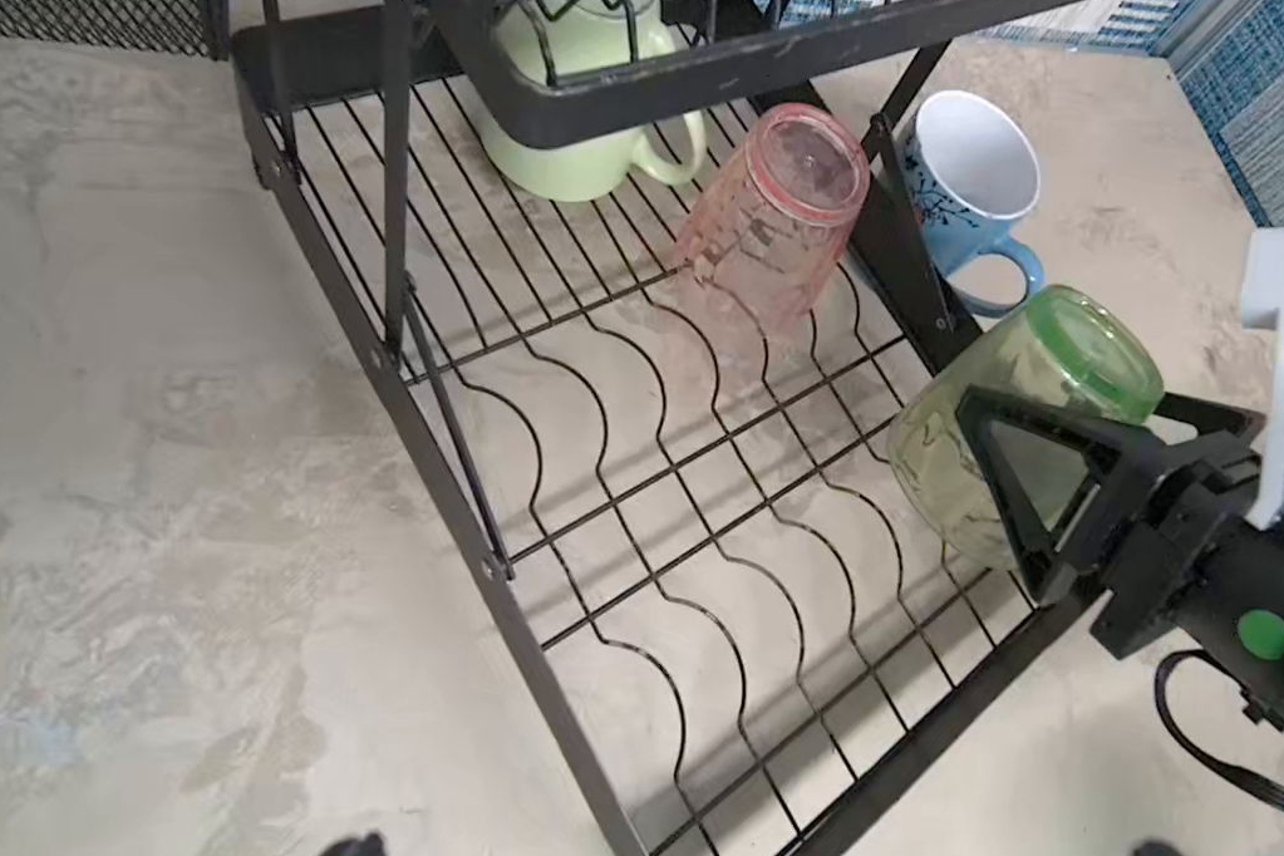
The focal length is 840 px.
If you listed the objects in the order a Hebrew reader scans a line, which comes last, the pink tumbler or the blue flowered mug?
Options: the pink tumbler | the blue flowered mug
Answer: the pink tumbler
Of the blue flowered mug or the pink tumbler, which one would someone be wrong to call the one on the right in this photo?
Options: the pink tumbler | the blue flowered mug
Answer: the pink tumbler
